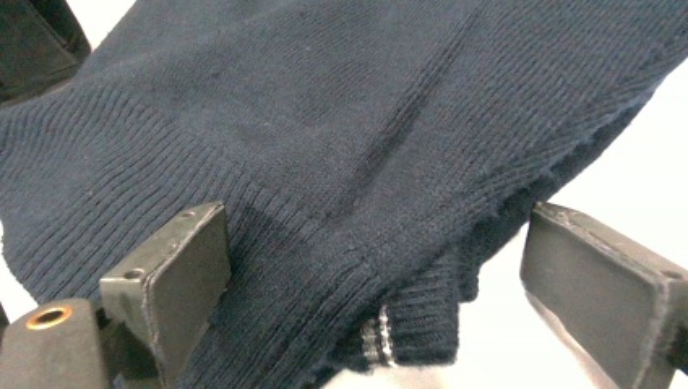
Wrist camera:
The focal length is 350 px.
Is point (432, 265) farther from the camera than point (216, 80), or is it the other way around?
point (216, 80)
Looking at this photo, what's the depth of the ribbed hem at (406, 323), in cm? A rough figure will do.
9 cm
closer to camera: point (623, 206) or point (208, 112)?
point (623, 206)
